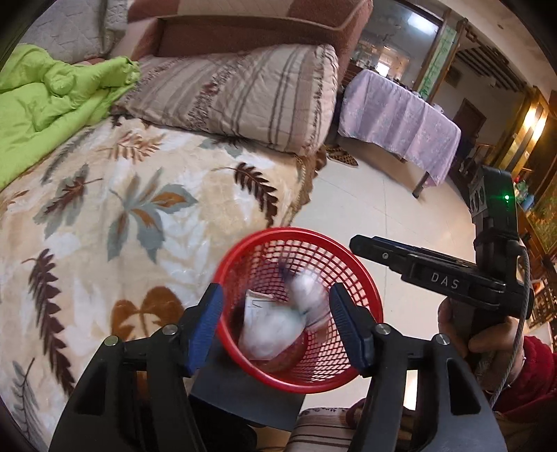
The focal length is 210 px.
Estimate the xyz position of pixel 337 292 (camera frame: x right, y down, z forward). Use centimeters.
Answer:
(3.1, 3.2, 10.7)

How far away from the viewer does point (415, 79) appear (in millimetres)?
2141

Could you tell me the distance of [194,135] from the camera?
408mm

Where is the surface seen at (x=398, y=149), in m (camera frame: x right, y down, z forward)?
(0.968, -0.658, 1.421)

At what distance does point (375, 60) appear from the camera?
2.513m

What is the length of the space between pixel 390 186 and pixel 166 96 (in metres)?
1.632

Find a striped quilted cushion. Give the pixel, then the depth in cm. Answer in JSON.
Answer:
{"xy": [244, 97], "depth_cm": 37.9}

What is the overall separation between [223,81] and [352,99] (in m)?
1.286

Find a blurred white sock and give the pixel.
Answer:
[275, 327]

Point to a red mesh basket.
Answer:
(362, 289)

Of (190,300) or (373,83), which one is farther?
(373,83)

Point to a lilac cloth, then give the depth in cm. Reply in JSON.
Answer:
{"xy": [397, 115], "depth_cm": 125.0}

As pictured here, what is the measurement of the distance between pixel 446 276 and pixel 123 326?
269mm

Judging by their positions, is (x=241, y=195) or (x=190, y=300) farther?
(x=241, y=195)

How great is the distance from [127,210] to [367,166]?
5.768 feet

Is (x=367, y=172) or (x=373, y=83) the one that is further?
(x=367, y=172)

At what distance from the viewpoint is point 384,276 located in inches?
35.07

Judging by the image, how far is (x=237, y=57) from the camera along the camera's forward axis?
0.449 meters

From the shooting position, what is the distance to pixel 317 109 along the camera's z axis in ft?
1.214

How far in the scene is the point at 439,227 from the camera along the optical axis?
1.394 meters

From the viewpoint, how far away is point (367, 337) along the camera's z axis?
0.071m
